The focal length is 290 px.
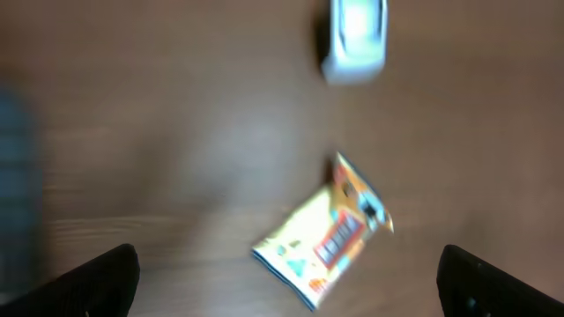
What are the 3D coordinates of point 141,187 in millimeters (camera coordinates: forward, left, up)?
(394, 196, -40)

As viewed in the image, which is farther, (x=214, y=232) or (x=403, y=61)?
(x=403, y=61)

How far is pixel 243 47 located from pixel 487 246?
59.6 cm

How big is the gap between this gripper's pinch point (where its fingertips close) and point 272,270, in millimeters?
361

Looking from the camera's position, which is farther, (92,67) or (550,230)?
(550,230)

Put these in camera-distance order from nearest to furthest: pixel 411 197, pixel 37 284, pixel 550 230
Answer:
pixel 37 284, pixel 411 197, pixel 550 230

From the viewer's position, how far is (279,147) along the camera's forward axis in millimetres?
452

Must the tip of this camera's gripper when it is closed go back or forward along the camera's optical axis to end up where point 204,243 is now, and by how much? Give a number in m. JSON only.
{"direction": "forward", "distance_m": 0.319}

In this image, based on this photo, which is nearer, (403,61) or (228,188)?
(228,188)

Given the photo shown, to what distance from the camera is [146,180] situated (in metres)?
0.40

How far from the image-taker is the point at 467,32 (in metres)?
0.57

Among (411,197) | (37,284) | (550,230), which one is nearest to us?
(37,284)

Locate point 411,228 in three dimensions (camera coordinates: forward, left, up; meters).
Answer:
(0.515, -0.232, -0.125)

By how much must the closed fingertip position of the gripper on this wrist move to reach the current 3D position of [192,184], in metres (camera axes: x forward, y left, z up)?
(0.318, 0.130, -0.003)

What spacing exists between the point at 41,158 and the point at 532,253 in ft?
2.92

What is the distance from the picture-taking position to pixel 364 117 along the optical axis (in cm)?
49.7

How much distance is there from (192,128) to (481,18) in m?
0.61

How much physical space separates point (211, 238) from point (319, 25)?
384 mm

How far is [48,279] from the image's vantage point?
359 mm

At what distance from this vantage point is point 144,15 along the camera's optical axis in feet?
1.33

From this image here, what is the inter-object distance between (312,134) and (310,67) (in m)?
0.11

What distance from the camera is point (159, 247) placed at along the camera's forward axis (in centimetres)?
39.7

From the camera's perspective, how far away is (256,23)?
450mm

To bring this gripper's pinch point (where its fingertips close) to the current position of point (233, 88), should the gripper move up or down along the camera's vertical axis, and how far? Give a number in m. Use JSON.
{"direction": "up", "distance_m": 0.141}

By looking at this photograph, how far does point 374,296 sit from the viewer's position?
1.599 feet

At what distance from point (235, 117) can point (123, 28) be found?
196 mm

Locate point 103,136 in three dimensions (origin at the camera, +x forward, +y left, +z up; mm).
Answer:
(384, 243, 31)
